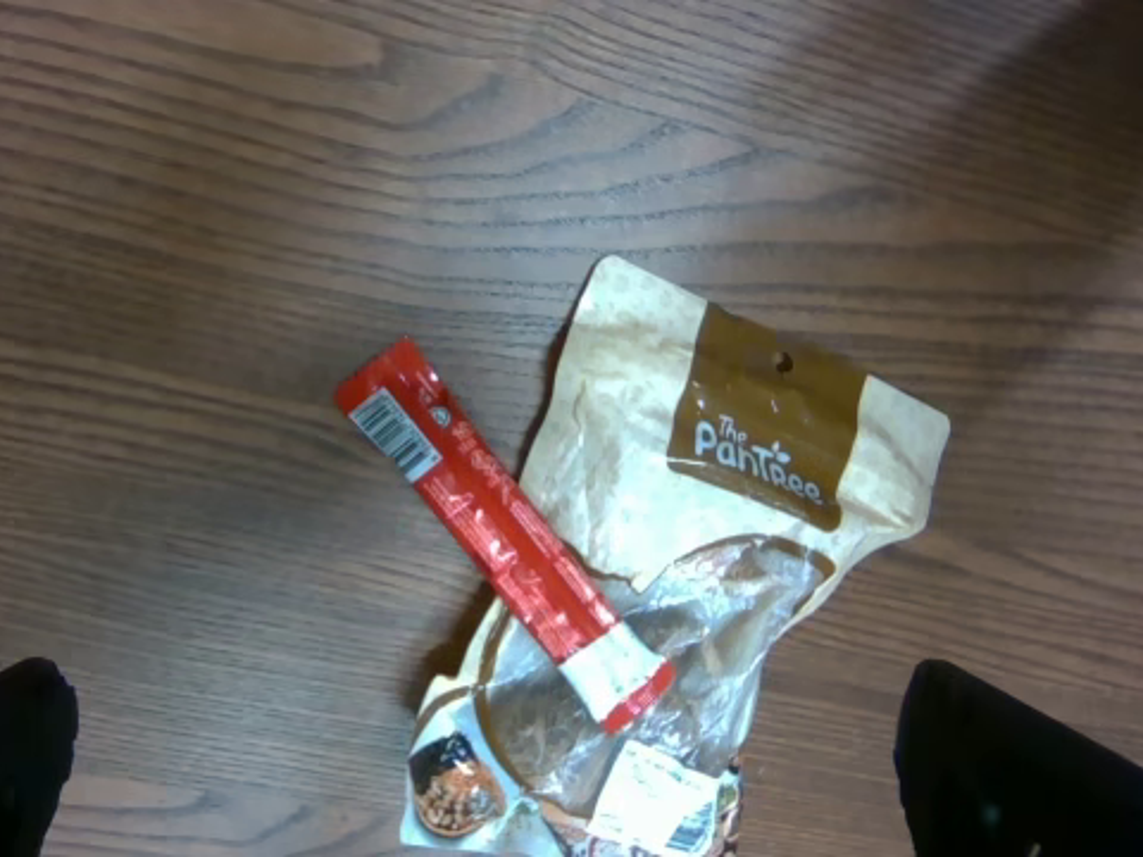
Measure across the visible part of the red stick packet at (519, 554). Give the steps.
Actual span ~ 15.9 cm
Opposite edges: (367, 364), (644, 710)
Span in pixels = sqrt((644 - 367)**2 + (710 - 364)**2) = 443 px
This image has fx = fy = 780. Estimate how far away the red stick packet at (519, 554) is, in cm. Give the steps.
Depth = focal length * actual span / span in pixels = 780 * 15.9 / 443 = 28.0 cm
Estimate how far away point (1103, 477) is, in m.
0.32
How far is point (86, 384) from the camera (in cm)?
26.3
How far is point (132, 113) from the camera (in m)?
0.24
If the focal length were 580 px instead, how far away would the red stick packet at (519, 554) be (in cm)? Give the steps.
Depth = focal length * actual span / span in pixels = 580 * 15.9 / 443 = 20.8 cm
